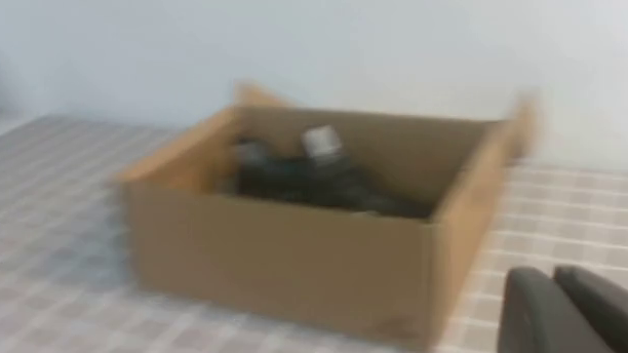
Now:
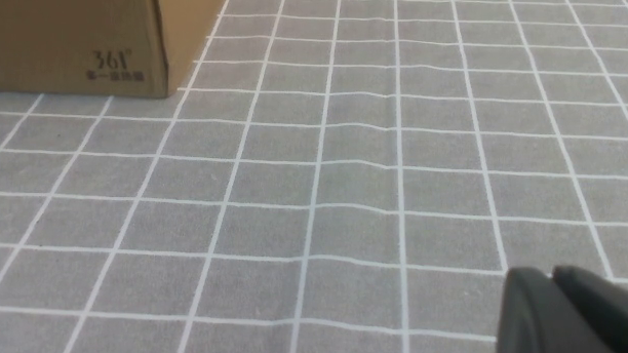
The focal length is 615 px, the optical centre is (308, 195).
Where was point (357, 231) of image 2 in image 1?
out of view
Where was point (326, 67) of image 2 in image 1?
hidden
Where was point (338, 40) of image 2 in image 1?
hidden
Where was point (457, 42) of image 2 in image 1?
out of view
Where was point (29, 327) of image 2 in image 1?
out of view
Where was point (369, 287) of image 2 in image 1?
out of view
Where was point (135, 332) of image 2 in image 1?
out of view
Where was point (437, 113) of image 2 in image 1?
out of view
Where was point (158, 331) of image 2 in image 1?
out of view
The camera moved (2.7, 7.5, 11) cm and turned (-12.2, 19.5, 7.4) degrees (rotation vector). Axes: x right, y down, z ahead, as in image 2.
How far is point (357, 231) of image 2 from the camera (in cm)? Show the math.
Match in image 1: out of view, so can't triangulate
Depth by eye ~ 32.0 cm
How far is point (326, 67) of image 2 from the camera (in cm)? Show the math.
Match in image 1: hidden, so can't triangulate
Depth by eye ~ 44.9 cm
